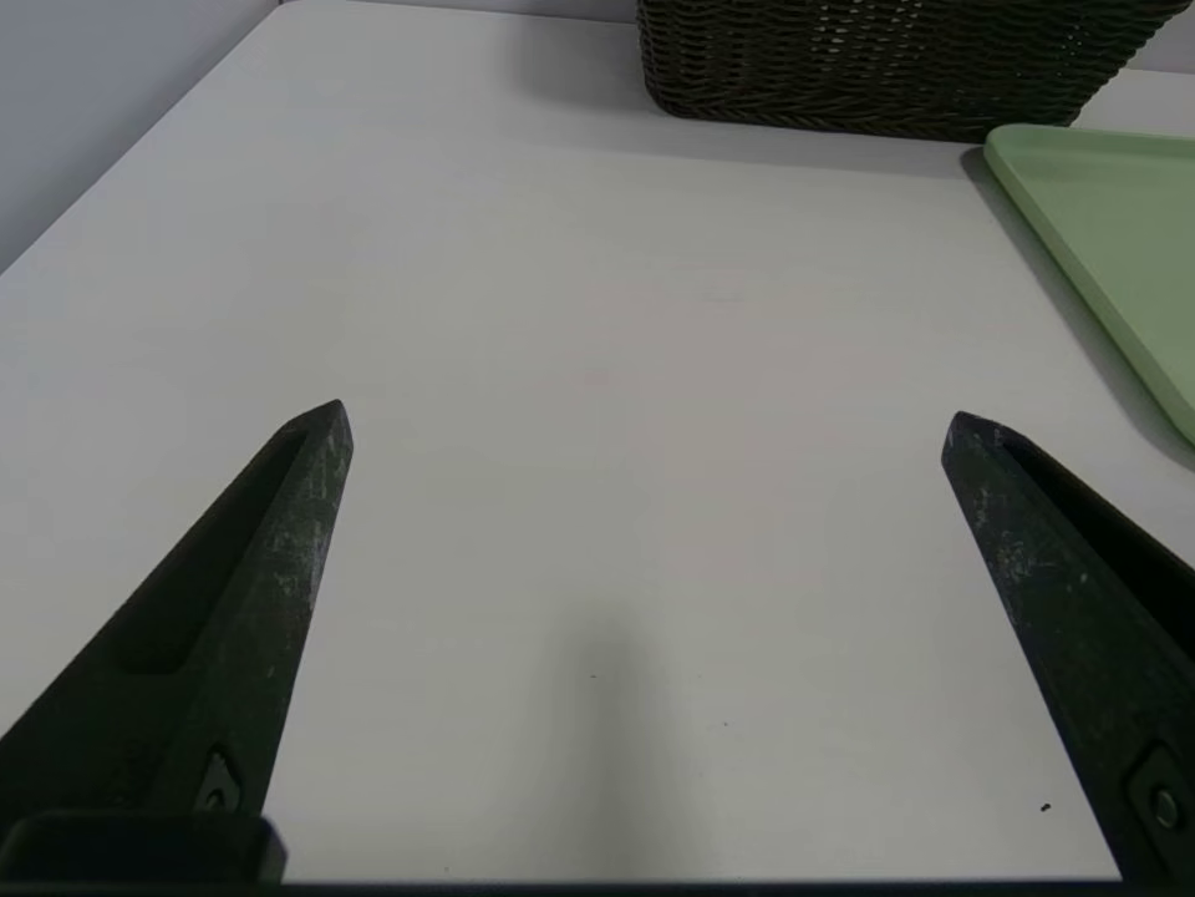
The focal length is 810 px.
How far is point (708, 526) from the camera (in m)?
0.233
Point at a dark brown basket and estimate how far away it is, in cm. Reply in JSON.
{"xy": [936, 70], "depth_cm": 40.9}
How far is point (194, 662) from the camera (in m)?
0.073
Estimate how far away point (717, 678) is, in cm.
19.8
